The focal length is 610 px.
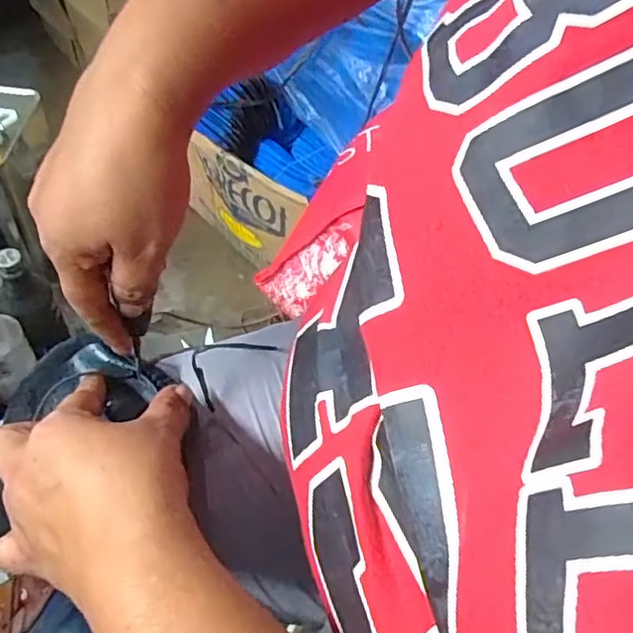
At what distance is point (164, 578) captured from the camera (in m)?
0.22

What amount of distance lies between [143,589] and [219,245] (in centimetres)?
79.3

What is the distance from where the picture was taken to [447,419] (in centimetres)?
17.0

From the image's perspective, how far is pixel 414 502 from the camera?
0.17m

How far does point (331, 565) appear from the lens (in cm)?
23.7

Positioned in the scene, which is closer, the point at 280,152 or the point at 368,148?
the point at 368,148

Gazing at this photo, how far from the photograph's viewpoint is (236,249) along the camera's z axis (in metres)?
0.97

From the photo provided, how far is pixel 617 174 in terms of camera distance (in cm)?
14.6

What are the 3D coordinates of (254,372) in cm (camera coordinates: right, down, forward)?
(-3.8, 3.4, 36.8)

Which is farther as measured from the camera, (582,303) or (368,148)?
(368,148)

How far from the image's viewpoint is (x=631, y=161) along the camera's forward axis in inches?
5.66

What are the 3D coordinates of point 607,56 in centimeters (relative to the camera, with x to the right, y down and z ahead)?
(6.6, -5.9, 14.4)

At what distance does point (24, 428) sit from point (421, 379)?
0.742 feet

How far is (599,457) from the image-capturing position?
12.7 cm

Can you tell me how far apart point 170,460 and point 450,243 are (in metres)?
0.17

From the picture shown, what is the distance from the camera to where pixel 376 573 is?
21.2 cm

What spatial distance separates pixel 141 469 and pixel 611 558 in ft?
0.62

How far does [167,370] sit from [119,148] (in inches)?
6.75

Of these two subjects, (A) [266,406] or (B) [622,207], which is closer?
(B) [622,207]

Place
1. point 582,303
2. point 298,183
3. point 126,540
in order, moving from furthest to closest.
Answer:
point 298,183
point 126,540
point 582,303

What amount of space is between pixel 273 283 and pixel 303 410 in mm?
399

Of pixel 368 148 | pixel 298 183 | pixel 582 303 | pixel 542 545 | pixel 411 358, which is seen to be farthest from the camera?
pixel 298 183

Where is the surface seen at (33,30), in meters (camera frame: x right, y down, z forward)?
(-0.578, -0.584, 1.230)
